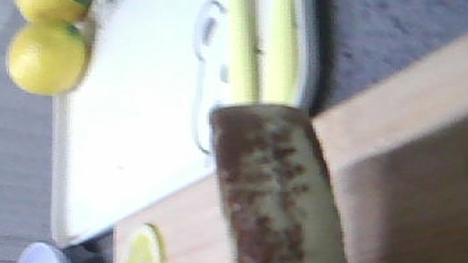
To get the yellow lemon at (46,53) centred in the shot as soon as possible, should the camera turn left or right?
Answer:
Left
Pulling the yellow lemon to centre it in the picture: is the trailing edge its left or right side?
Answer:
Left
